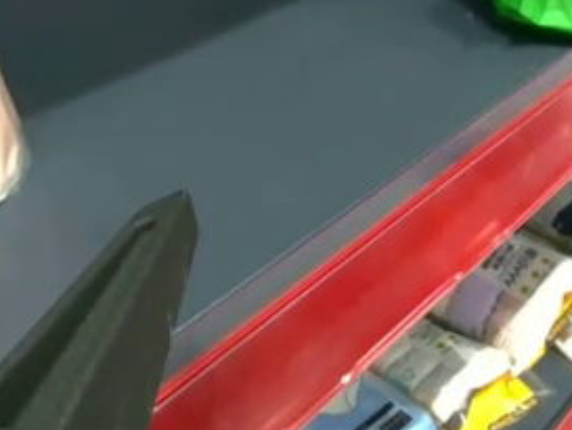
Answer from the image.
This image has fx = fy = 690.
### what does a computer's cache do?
keeps often-used data handy for quick access

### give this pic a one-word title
shelves

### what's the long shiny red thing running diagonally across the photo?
it's the red front edge of a shelf.

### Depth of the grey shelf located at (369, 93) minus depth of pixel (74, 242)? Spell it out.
five centimetres

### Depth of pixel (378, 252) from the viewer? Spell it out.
twenty-three centimetres

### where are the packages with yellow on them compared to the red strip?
they're on the lower level, below the red strip.

